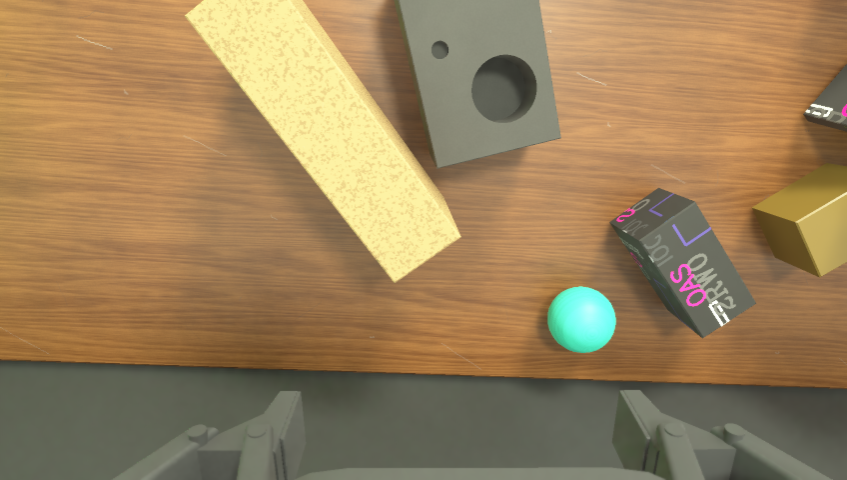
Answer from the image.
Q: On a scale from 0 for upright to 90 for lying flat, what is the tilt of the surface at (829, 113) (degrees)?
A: 19 degrees
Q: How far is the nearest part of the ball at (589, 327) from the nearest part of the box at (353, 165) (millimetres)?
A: 91mm
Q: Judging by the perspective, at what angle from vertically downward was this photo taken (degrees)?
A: 16 degrees
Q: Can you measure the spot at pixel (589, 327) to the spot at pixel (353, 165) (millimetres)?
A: 170mm
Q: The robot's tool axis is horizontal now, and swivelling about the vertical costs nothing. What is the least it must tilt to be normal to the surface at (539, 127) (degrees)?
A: 90 degrees
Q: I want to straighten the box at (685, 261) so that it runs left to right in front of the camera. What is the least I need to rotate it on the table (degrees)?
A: 53 degrees
